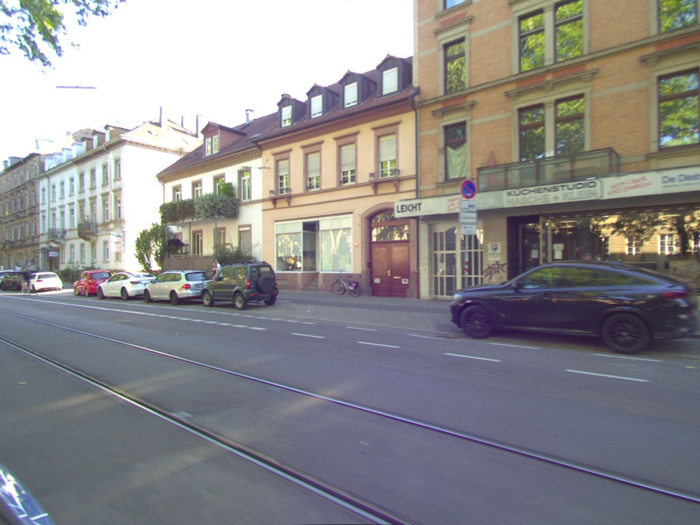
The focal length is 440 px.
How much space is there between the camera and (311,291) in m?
22.4

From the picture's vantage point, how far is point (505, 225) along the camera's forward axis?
1600 cm

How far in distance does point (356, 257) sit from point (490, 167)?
7.76 metres

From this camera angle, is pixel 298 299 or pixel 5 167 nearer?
pixel 298 299

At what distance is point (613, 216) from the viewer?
14082 millimetres

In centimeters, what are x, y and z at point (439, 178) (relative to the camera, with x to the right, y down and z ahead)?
(365, -335, 1780)

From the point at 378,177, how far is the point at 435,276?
511 cm

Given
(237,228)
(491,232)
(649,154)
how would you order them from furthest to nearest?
1. (237,228)
2. (491,232)
3. (649,154)

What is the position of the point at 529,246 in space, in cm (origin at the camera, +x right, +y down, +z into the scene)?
(672, -60, 1638)

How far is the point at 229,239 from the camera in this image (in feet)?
89.2

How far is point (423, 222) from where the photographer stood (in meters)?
18.2

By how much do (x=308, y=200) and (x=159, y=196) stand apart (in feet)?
73.4

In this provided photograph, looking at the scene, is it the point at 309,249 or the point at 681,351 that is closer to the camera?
the point at 681,351

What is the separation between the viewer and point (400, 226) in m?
19.3

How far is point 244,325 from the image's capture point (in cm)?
1235

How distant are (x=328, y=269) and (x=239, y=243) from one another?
24.0ft

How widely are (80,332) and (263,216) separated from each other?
49.7 feet

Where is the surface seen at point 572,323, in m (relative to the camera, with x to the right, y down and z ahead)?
(4.39, 1.16, 8.59)

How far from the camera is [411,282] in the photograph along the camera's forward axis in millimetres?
18571

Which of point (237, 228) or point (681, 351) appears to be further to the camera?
point (237, 228)

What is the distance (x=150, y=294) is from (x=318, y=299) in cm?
793

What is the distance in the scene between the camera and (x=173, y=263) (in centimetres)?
2877

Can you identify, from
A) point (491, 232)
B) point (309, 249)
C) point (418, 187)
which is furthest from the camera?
point (309, 249)
